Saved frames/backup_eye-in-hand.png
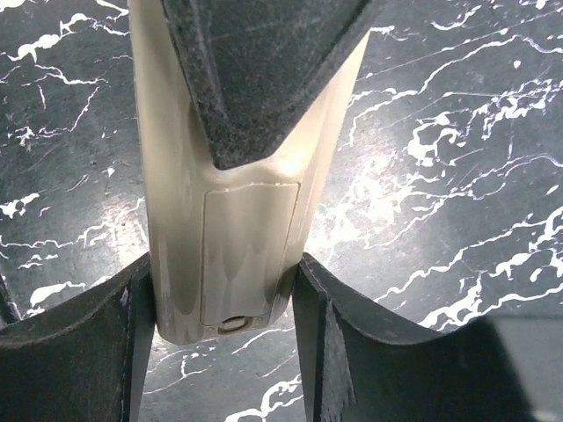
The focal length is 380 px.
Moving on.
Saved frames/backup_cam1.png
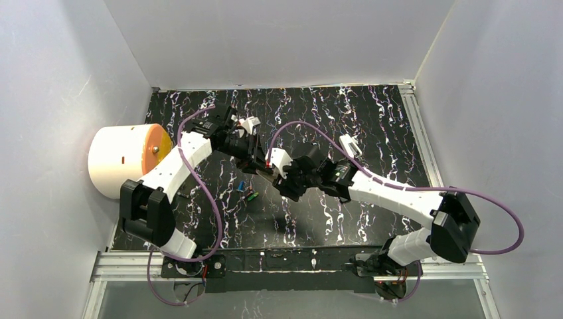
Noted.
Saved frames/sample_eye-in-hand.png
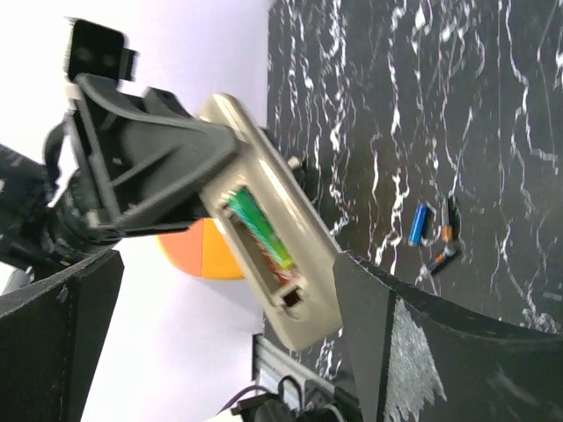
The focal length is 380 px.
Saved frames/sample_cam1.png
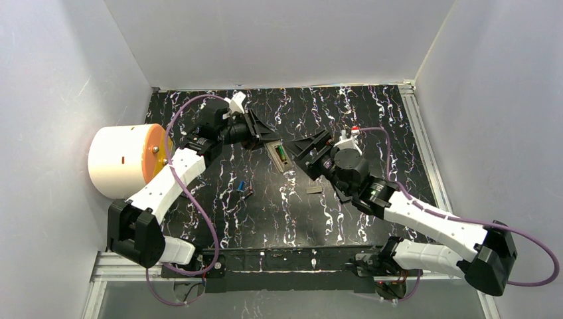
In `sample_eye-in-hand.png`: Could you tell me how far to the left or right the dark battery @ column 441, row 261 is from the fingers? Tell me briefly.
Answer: Just about 19.8 centimeters right.
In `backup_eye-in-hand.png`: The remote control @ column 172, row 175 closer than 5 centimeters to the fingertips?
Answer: no
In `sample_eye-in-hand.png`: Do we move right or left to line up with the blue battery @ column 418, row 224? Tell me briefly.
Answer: Right, no doubt.
